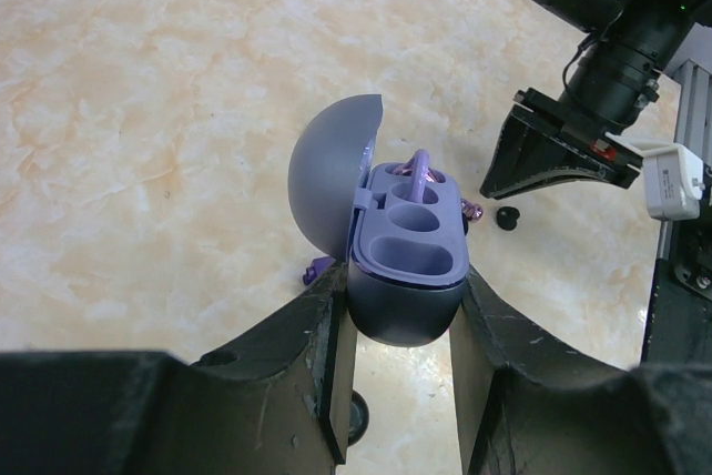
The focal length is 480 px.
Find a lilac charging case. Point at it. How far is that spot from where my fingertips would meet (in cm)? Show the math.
Where the fingertips would meet: pixel (401, 271), depth ≈ 14.9 cm
Lilac charging case: pixel (398, 236), depth ≈ 10.9 cm
Ahead = object depth - fingertip depth = 10.9 - 14.9 = -4.0 cm
Right of the fingertips ≈ -0.1 cm
Down from the fingertips ≈ -1.3 cm
Total distance = sqrt(ahead^2 + right^2 + down^2) = sqrt((-4.0)^2 + (-0.1)^2 + (-1.3)^2) = 4.2 cm
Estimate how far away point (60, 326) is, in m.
0.314
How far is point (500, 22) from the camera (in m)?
0.630
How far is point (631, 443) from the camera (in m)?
0.031
